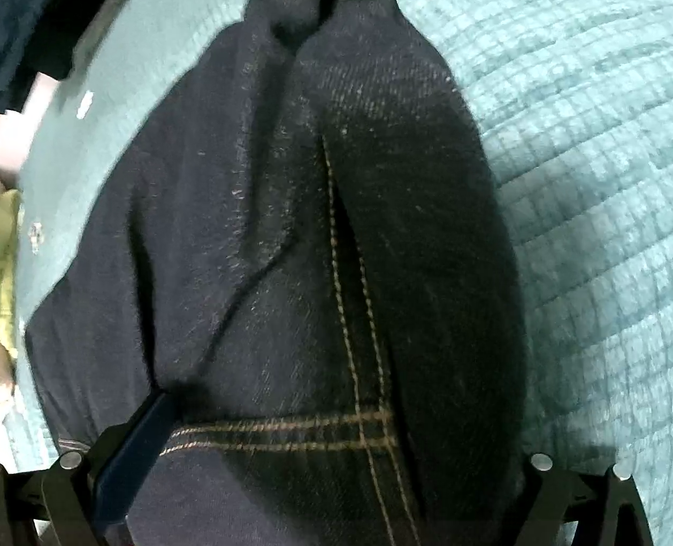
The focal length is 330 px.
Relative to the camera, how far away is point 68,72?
0.349 meters

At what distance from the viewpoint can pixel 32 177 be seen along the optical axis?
46.7cm

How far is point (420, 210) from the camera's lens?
9.3 centimetres

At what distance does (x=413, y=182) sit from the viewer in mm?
94

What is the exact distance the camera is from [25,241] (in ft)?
1.454

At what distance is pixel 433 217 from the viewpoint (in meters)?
0.092

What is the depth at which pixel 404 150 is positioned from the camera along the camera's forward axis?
96mm
